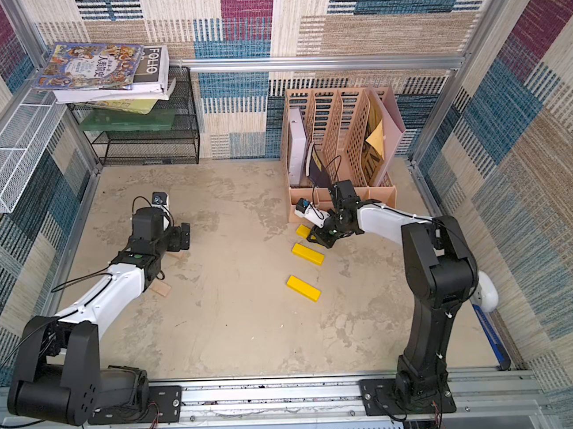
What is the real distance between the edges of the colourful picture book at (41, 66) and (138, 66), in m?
0.24
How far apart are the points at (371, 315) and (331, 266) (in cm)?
16.5
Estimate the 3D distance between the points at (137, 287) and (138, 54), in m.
0.59
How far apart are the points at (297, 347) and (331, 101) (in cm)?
73.6
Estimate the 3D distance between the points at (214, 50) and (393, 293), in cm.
83.2
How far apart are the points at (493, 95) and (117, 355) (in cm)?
116.9
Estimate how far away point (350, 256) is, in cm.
98.4
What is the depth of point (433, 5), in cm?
85.5
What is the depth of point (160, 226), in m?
0.71
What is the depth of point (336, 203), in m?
0.86
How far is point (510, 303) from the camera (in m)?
0.85
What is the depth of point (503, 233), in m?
0.86
